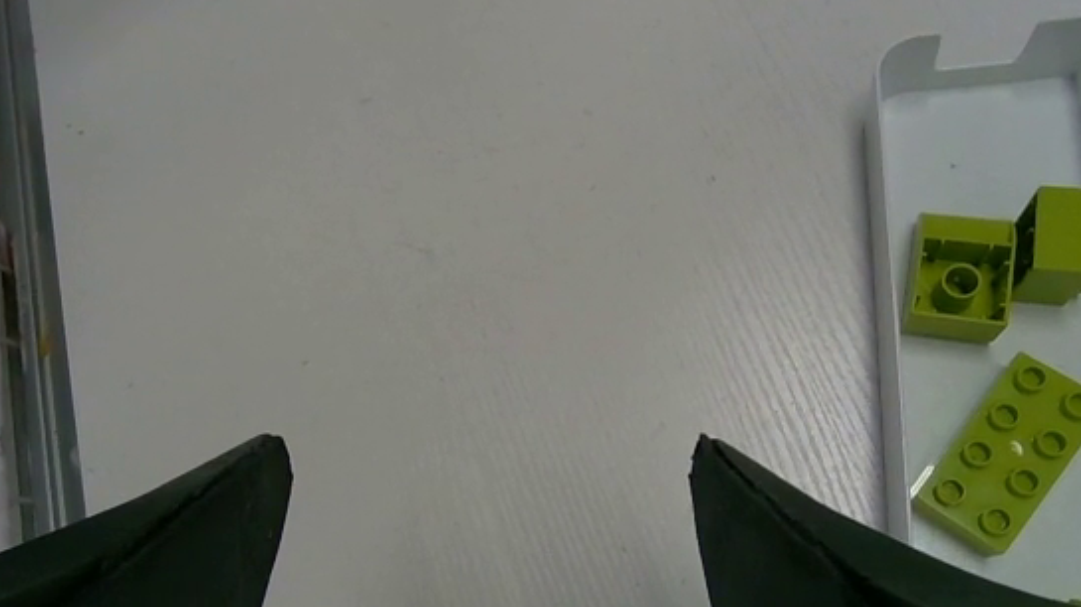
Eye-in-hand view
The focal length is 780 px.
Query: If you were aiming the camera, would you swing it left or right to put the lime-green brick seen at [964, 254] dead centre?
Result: Right.
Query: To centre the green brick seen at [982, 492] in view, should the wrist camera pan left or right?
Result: Right.
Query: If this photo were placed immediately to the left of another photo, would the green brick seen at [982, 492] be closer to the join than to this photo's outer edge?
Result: Yes.
